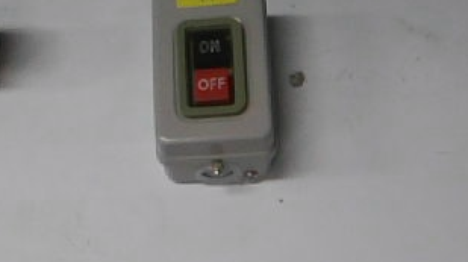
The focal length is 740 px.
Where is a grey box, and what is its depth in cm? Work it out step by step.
Pixel: (209, 144)
Endpoints: (155, 80), (268, 72)
Span in the image = √((268 - 155)² + (80 - 72)²) = 113 px
Real span ≈ 5.5 cm
Distance = focal length × real span / span in the image = 740 × 5.5 / 113 = 36.0 cm
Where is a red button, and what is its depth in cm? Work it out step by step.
Pixel: (209, 84)
Endpoints: (193, 86), (230, 86)
Span in the image = 230 - 193 = 37 px
Real span ≈ 1.8 cm
Distance = focal length × real span / span in the image = 740 × 1.8 / 37 = 36.0 cm
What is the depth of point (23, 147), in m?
0.406
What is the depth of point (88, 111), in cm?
41.3
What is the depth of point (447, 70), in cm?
41.8
